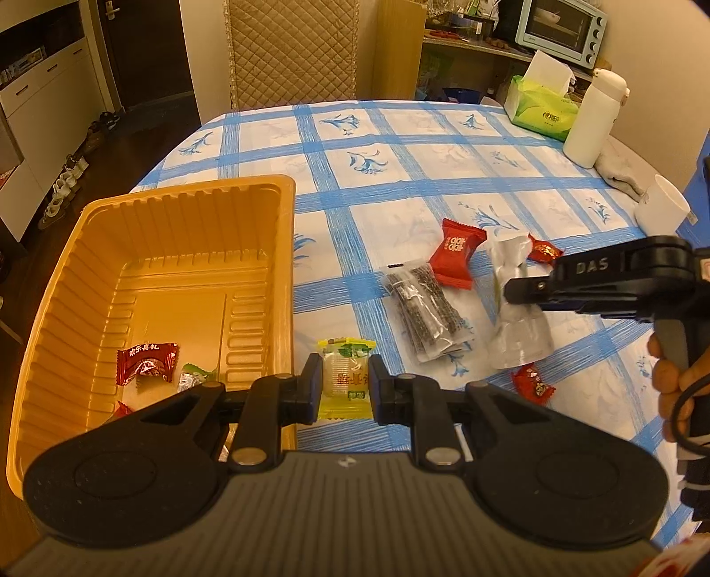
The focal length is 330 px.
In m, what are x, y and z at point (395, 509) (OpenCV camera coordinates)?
(0.008, 0.039, 0.046)

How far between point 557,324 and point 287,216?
0.260 meters

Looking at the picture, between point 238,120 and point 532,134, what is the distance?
1.709 ft

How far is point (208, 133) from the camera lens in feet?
1.450

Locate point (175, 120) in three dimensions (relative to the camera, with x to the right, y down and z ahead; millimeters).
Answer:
(-1282, -1192, 2020)

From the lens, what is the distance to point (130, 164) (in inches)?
66.71

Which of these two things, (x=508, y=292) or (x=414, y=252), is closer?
(x=508, y=292)

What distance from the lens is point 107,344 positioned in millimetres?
235

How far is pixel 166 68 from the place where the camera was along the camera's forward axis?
2068 mm

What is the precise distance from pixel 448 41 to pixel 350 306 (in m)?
0.935

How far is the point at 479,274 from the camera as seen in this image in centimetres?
29.6

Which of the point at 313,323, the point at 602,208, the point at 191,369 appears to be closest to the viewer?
the point at 191,369

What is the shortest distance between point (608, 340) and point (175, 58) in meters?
3.101

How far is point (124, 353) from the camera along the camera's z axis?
220mm

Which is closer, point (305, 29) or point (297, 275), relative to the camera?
point (297, 275)

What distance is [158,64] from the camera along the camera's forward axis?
201.3 cm

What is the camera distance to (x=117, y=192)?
1.533m

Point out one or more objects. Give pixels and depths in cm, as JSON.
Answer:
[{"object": "worktop", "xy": [400, 147], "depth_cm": 42.5}, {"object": "red square packet", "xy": [457, 253], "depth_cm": 27.7}, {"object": "yellow-green candy", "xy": [345, 377], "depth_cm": 14.7}, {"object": "orange tray", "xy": [67, 284], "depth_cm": 20.6}]
